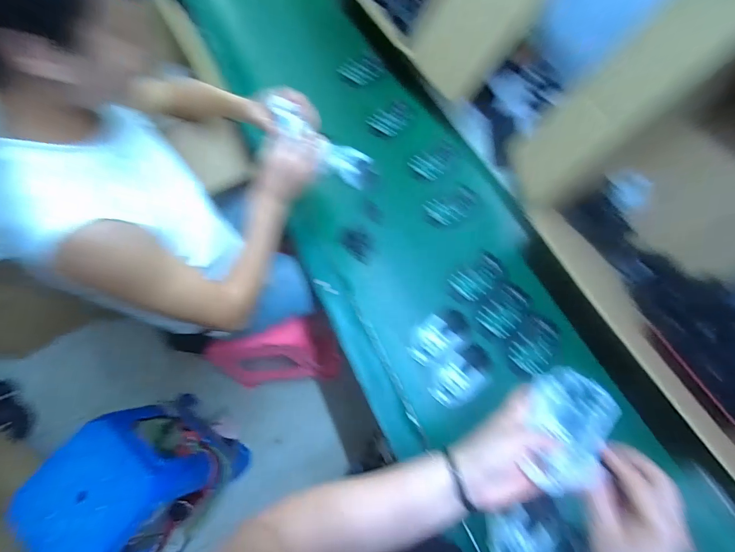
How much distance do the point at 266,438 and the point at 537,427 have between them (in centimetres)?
113.4

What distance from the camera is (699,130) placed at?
0.72 m

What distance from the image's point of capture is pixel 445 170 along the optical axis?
754mm

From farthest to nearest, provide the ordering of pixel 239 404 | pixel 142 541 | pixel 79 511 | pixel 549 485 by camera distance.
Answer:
pixel 239 404
pixel 142 541
pixel 79 511
pixel 549 485

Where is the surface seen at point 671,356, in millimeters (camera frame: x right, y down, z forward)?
(444, 118, 489)

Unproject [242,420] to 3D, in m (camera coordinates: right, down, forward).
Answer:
(-0.456, 0.529, 1.228)

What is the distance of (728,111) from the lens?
2.335ft

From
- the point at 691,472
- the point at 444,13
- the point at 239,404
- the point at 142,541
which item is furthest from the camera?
the point at 239,404

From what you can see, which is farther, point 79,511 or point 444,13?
point 79,511

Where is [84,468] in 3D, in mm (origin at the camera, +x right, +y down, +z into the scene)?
(-713, 485, 844)

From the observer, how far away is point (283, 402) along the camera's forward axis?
1280 mm

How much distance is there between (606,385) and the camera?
0.59 meters

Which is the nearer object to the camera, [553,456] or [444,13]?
[553,456]

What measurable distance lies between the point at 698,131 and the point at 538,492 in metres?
0.86

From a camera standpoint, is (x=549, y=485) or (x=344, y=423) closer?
(x=549, y=485)

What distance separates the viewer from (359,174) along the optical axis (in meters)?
0.74

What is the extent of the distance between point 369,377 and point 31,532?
88.9cm

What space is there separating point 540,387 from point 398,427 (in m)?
0.27

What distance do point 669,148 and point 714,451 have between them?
68.8cm

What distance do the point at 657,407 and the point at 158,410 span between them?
49.51 inches

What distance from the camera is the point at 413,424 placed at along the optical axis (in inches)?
21.57

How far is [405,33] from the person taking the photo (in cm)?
79.6

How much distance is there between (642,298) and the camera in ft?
1.99
